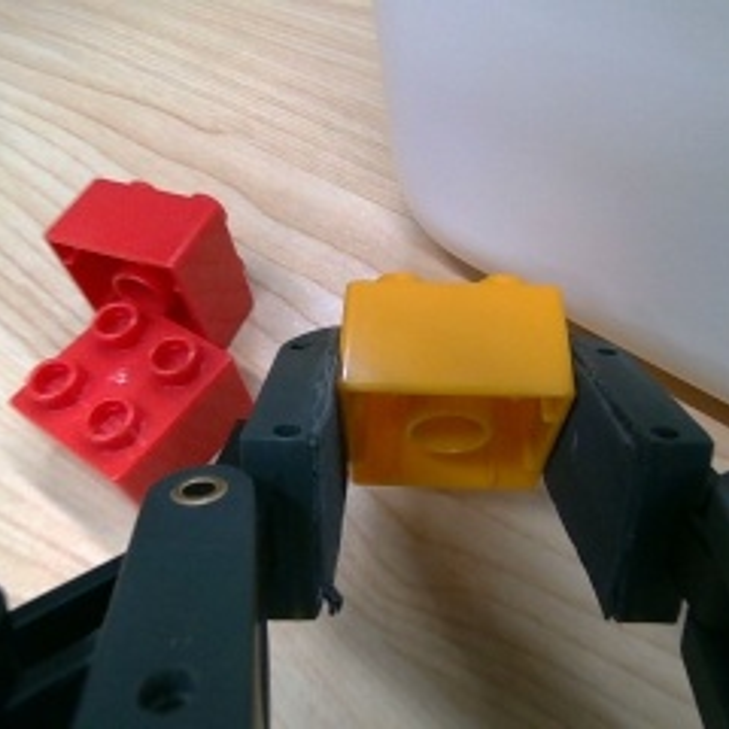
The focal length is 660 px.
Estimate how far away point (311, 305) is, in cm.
15.8
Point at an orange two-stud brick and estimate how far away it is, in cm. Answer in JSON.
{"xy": [454, 372], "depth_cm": 8.3}
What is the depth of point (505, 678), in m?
0.109
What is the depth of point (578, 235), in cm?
11.6
